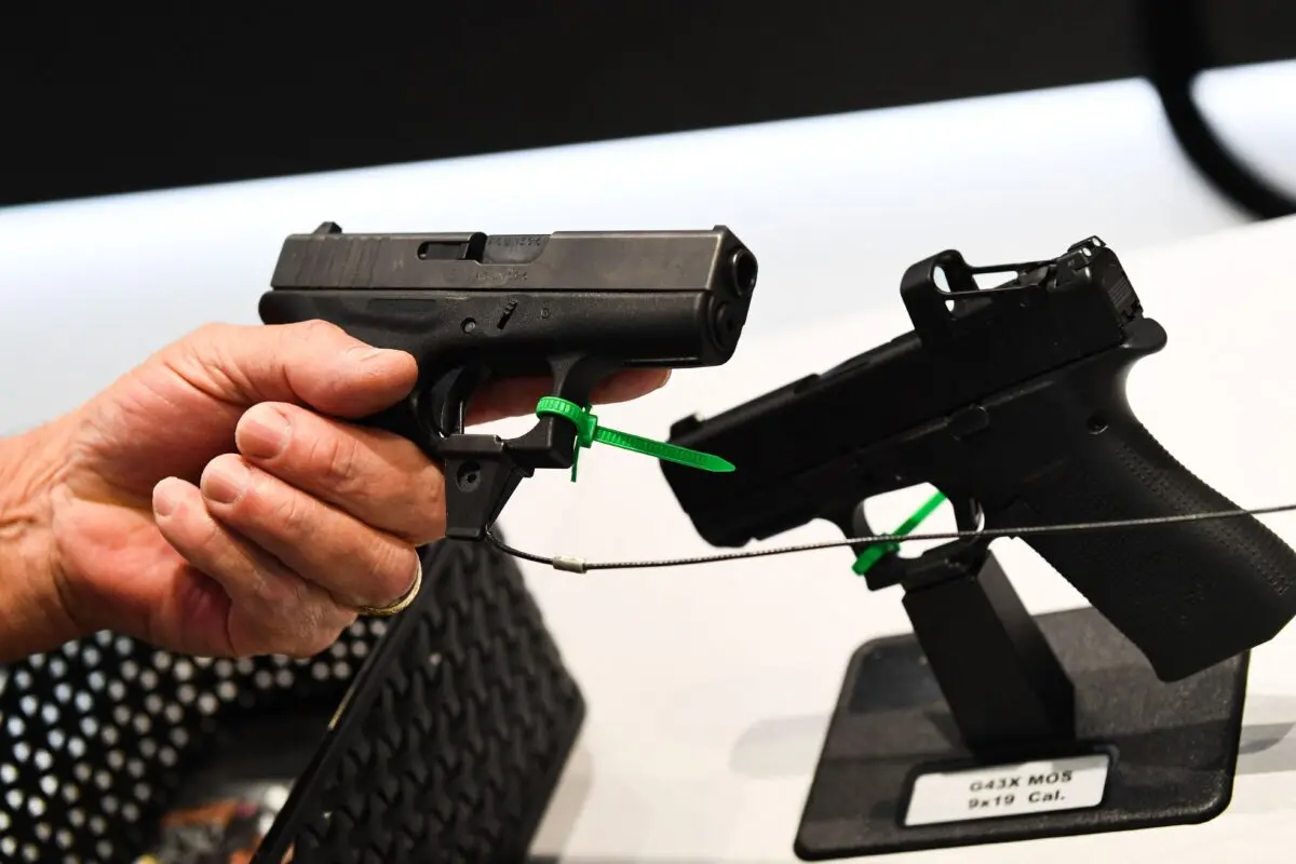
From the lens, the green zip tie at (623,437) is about 56.6 cm away.
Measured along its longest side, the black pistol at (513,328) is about 15.1 cm.
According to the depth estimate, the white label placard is 62.6 cm from the camera.
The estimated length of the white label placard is 6.7 cm.
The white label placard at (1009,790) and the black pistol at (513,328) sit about 23.2 cm from each other.
